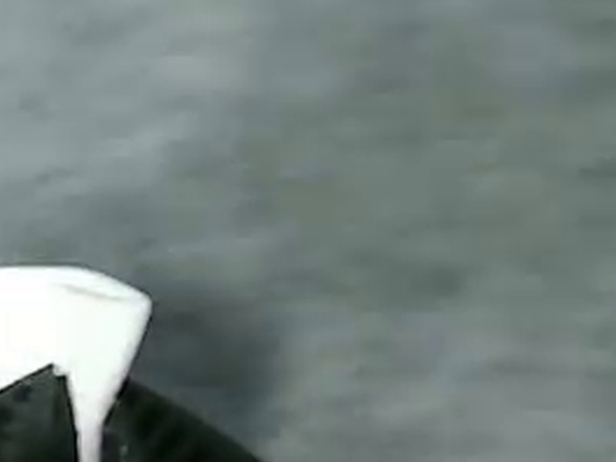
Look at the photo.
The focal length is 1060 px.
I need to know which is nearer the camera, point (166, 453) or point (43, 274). Point (166, 453)
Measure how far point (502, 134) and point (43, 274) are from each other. ~6.3 centimetres
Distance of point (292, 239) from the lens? ~14.1 centimetres
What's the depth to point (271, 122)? ~13.8 centimetres
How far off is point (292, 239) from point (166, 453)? ~3.7 centimetres
